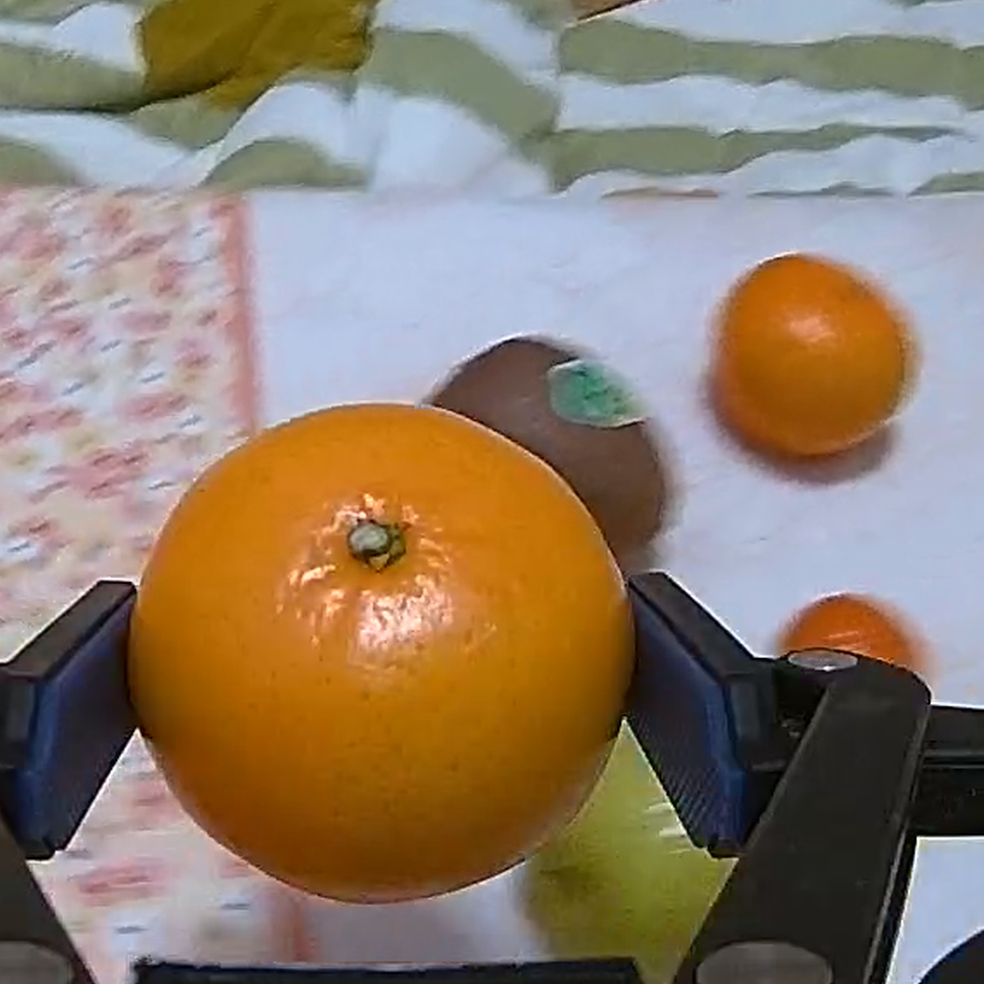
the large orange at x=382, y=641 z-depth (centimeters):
12.0
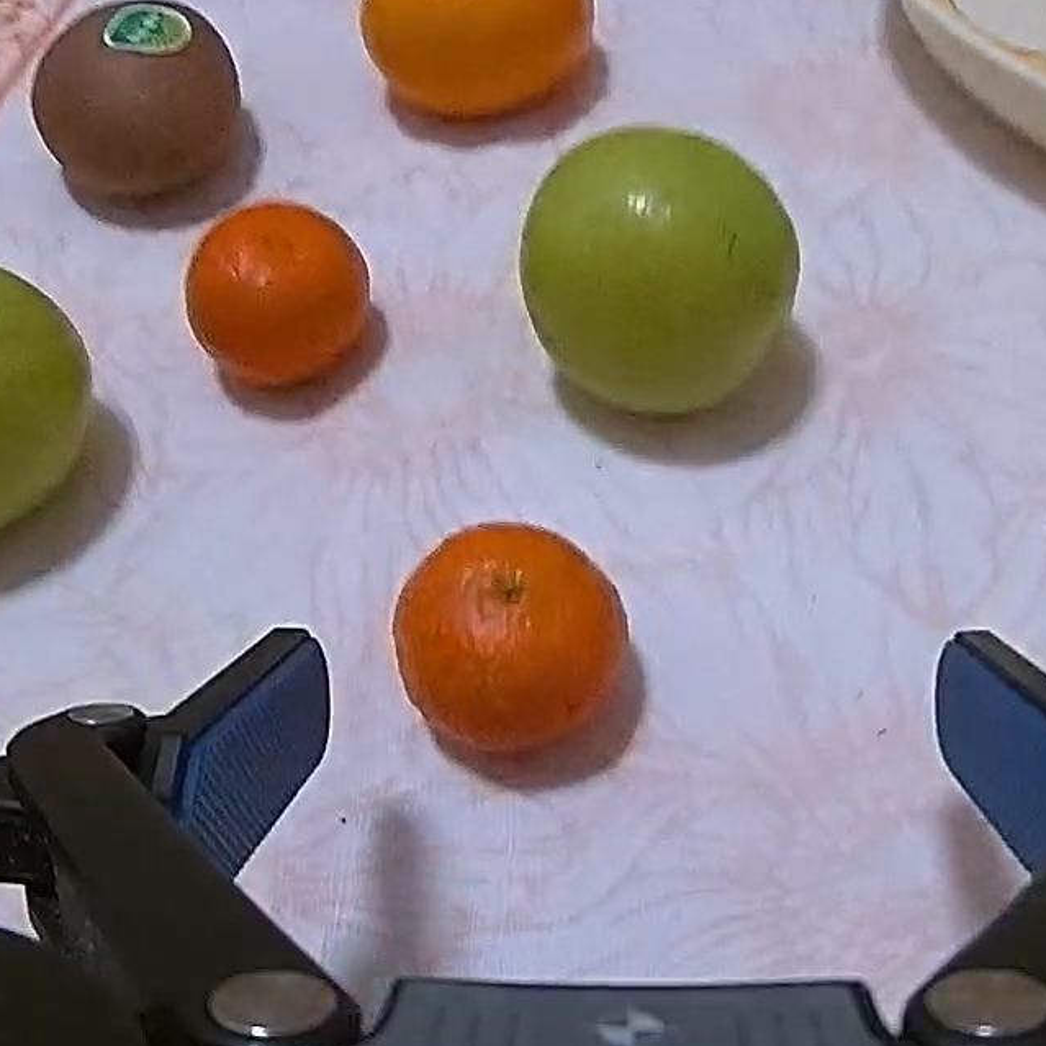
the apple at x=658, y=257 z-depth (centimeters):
21.2
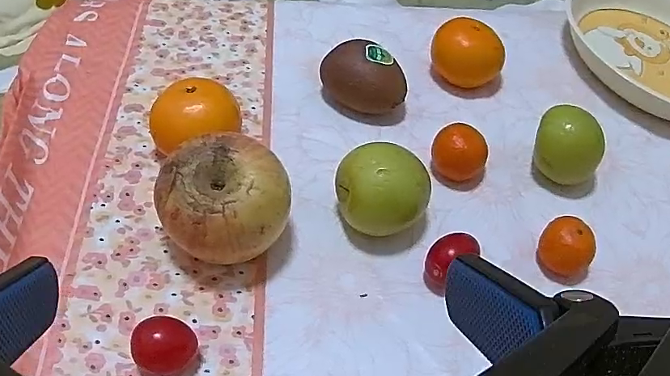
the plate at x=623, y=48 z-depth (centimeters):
48.4
